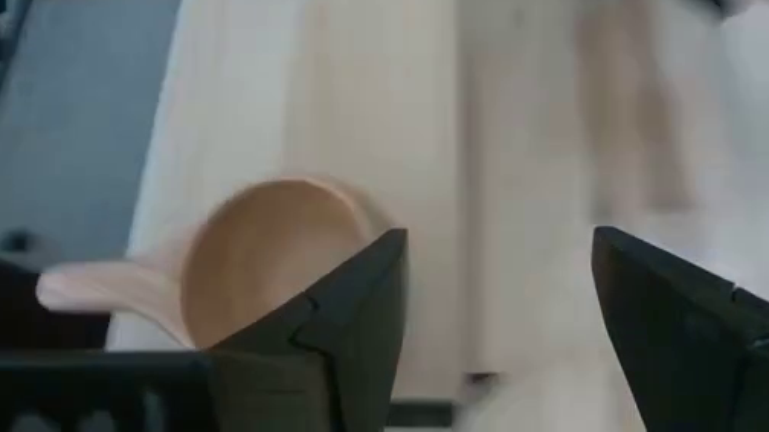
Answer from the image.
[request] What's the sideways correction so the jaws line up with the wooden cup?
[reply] Left by 92 mm.
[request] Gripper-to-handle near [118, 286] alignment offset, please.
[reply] Left by 155 mm, down by 69 mm.
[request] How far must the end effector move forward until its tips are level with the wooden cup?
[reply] 120 mm.
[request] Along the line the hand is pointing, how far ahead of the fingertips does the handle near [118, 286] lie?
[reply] 82 mm.
